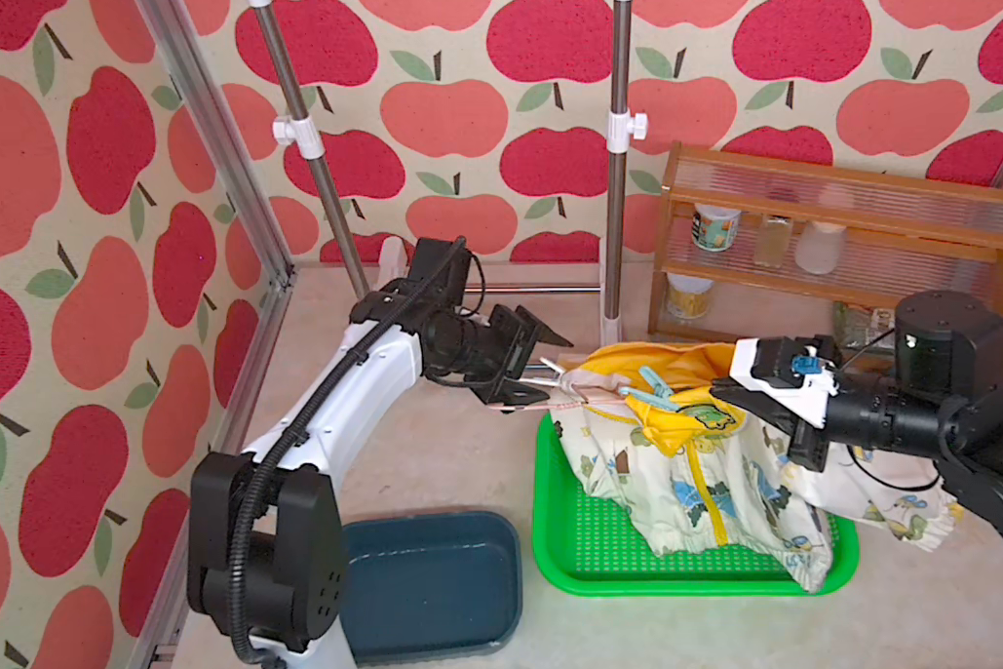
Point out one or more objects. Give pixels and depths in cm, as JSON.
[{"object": "small glass jar", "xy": [774, 228], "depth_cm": 97.0}, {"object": "white plastic bottle", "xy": [820, 245], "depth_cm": 100.8}]
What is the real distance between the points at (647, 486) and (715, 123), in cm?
55.4
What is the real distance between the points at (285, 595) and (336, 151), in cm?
78.1
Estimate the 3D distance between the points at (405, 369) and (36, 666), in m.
0.506
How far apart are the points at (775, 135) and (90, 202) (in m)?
0.894
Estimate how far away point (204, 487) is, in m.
0.473
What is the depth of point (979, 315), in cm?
47.7
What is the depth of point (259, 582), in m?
0.486
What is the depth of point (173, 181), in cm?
97.0
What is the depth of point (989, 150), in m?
1.096
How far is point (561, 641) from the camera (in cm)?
84.2
